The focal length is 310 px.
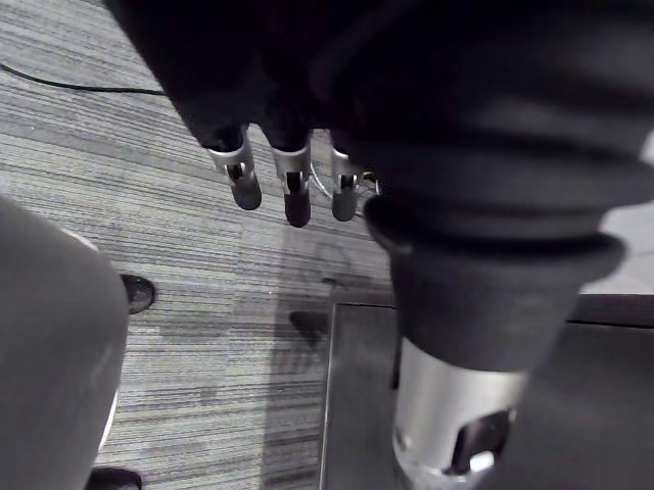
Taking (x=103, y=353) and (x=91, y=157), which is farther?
(x=91, y=157)

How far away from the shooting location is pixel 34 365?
0.087m

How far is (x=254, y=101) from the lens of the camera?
0.091m

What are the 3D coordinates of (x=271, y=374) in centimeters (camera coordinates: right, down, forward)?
(-12.5, 22.5, 59.2)

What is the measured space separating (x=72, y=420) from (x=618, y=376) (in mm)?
250

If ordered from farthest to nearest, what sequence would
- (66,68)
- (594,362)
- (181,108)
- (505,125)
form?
(66,68) > (594,362) > (181,108) > (505,125)

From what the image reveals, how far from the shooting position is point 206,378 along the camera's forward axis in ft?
1.793

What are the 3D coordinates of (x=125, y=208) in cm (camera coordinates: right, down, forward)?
(-34.7, -7.7, 51.1)

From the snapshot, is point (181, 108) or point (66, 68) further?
point (66, 68)

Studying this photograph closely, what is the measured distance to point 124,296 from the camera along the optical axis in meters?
0.153

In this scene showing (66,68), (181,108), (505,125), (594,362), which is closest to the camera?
(505,125)

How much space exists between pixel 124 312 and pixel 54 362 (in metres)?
0.055

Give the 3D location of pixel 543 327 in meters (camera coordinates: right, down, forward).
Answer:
(0.044, 0.015, 0.068)

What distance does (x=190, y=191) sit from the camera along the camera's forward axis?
55.2cm

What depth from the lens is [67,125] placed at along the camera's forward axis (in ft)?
1.604

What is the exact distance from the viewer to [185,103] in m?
0.091

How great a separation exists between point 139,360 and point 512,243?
59.3 cm

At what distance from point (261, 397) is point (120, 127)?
52.8 centimetres

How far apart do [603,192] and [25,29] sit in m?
0.760

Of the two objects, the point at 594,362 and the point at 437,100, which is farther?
the point at 594,362

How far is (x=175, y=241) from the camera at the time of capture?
53.7cm

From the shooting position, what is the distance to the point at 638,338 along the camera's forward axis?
0.166 meters
